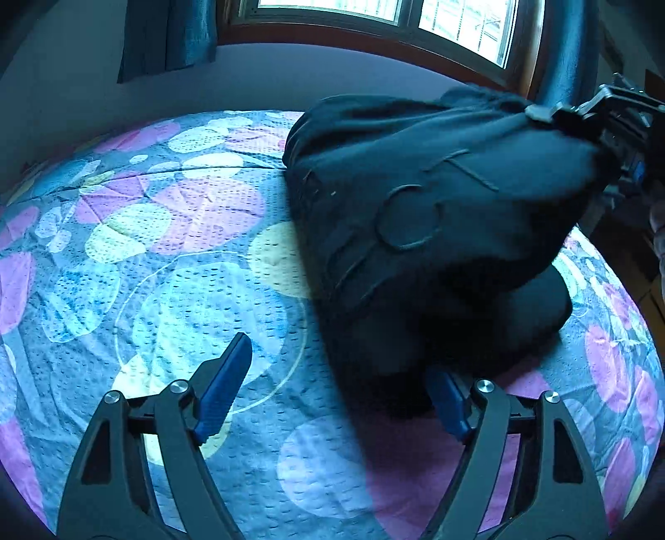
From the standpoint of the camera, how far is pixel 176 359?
131mm

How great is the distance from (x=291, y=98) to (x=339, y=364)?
28.95 inches

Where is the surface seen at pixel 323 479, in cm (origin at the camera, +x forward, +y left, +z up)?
(9.7, 0.4, -10.5)

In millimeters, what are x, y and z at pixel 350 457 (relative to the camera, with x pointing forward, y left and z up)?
(108, -10, -99)

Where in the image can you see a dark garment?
(415, 216)

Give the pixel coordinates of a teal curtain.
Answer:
(170,37)

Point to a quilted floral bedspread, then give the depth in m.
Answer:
(166,257), 0.187 m

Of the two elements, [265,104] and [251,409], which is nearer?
[251,409]

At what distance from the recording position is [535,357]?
6.41 inches

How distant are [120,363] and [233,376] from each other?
0.340 feet

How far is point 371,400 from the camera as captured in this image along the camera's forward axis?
0.135 m

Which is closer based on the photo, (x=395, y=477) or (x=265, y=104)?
(x=395, y=477)

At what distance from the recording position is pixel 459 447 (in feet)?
0.368

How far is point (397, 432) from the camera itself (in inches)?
4.74

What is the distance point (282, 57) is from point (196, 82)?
0.848ft

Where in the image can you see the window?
[415,17]

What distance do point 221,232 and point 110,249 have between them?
12.1cm

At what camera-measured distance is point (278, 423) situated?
0.387 ft

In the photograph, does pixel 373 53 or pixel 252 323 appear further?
pixel 373 53

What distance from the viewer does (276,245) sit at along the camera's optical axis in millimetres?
219

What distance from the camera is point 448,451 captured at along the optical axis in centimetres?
11.0
